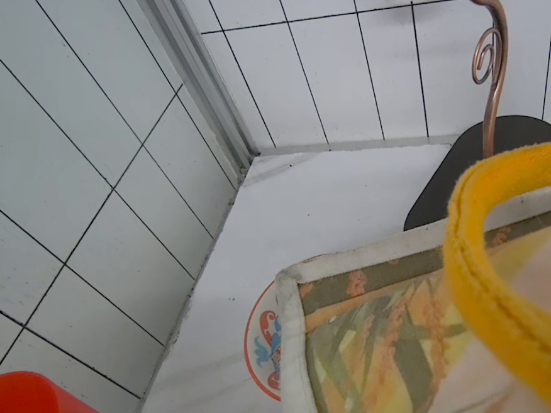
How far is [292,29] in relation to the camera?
475 millimetres

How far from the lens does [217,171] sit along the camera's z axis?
0.578m

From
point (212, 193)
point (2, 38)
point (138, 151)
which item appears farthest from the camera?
point (212, 193)

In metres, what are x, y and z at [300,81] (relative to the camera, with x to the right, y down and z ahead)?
(0.036, -0.133, 0.513)

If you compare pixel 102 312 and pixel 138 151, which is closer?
pixel 102 312

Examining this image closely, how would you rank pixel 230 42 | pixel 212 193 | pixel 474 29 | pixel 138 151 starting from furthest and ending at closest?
pixel 212 193 > pixel 230 42 > pixel 138 151 > pixel 474 29

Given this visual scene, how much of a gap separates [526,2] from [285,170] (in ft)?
0.984

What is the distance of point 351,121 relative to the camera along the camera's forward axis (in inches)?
20.50

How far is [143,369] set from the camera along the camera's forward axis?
45.2 centimetres

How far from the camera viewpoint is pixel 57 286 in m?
0.390

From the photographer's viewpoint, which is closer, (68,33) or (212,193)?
(68,33)

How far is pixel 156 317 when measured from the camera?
1.554ft

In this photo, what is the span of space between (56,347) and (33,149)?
147mm

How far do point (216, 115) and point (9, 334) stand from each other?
30.4 cm

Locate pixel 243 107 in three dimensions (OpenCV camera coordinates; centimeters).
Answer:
(-3.1, -11.2, 56.6)

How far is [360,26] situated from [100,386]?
1.326 ft

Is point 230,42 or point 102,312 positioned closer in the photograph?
point 102,312

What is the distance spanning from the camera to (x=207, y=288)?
1.472 ft

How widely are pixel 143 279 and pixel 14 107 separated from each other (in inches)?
6.76

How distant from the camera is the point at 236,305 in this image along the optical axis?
42.0 cm

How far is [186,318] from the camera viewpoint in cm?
43.3

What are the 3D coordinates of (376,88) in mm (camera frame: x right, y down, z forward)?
(118, -124, 481)

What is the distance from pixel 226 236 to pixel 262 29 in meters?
0.210
